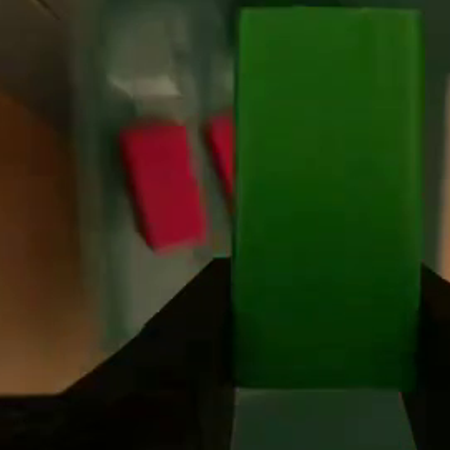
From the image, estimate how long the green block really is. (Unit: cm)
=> Roughly 6.0 cm at its longest.
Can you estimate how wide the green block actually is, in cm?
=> The green block: about 2.9 cm.
